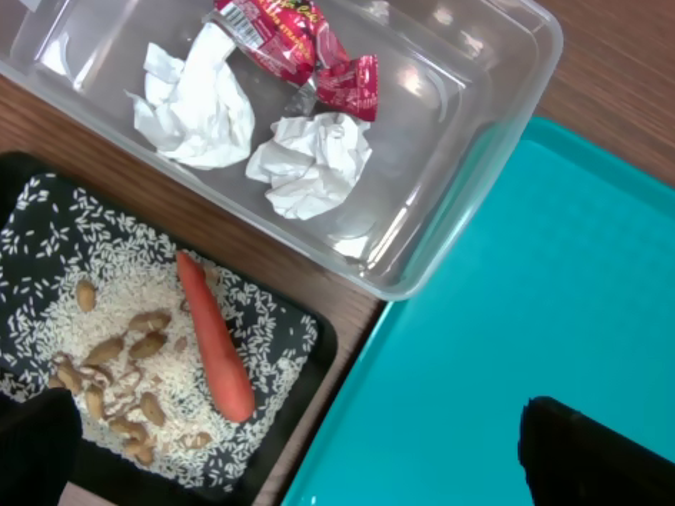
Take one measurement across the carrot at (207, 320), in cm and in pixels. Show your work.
Physical size ≈ 12.8 cm
Opposite edges: (185, 253), (241, 421)
Size in the image = √((241 − 185)² + (421 − 253)²) = 177 px
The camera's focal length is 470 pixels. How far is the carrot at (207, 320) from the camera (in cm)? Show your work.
Depth = focal length × physical size / size in the image = 470 × 12.8 / 177 = 34.0 cm
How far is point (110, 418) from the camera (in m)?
0.35
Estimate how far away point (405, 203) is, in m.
0.36
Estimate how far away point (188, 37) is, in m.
0.34
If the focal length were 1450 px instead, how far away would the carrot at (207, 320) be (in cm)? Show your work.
Depth = focal length × physical size / size in the image = 1450 × 12.8 / 177 = 104.9 cm
